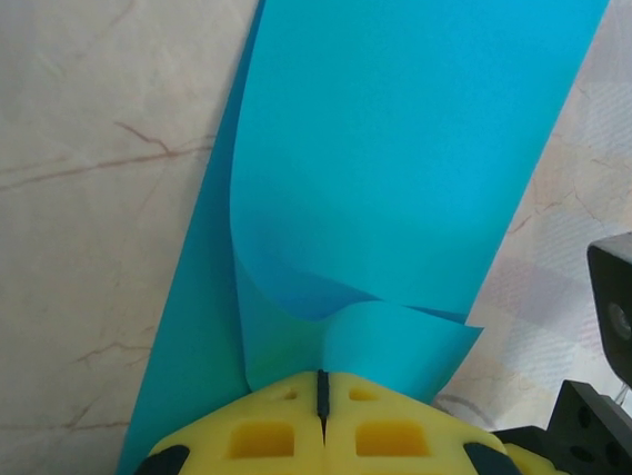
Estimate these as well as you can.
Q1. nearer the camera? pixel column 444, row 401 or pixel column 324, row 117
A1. pixel column 324, row 117

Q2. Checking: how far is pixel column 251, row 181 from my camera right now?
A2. roughly 67 mm

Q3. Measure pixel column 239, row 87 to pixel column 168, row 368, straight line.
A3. roughly 44 mm

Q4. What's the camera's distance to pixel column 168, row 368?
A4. roughly 68 mm

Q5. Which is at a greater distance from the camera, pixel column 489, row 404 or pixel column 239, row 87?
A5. pixel column 489, row 404

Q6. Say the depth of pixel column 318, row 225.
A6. roughly 80 mm

